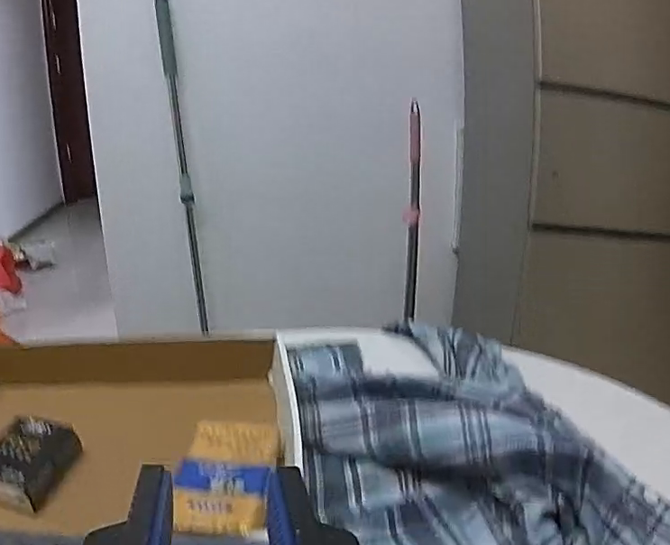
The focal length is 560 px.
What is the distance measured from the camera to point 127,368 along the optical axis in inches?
15.34

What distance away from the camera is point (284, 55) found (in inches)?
50.84

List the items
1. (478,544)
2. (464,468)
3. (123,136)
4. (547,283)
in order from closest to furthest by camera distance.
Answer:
(478,544), (464,468), (547,283), (123,136)

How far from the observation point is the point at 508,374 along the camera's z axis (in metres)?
0.418

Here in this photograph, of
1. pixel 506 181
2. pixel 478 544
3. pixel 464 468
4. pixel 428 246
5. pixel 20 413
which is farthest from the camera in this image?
pixel 428 246

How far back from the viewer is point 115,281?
145.8 centimetres

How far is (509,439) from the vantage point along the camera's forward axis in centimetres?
29.3

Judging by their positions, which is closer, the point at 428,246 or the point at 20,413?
the point at 20,413

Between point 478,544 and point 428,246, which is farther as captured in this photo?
point 428,246

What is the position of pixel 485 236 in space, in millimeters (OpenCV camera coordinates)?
(346, -85, 1235)

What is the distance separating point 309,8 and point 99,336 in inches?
58.88

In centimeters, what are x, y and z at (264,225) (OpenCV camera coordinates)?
(-18.1, -12.4, 143.7)

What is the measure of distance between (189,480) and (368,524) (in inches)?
4.12

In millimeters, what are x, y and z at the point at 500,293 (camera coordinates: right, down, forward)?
(353, 37, 1138)

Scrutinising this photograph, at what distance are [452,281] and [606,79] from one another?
77.7 centimetres

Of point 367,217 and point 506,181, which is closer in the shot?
point 506,181

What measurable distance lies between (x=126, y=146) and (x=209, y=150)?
217 mm

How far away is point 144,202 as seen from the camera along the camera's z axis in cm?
138.8

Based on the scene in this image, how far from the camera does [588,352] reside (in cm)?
105.6

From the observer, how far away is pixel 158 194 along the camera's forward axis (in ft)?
4.547

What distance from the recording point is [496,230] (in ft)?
3.817

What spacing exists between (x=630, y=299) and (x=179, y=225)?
43.40 inches

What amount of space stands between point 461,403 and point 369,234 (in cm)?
114.5
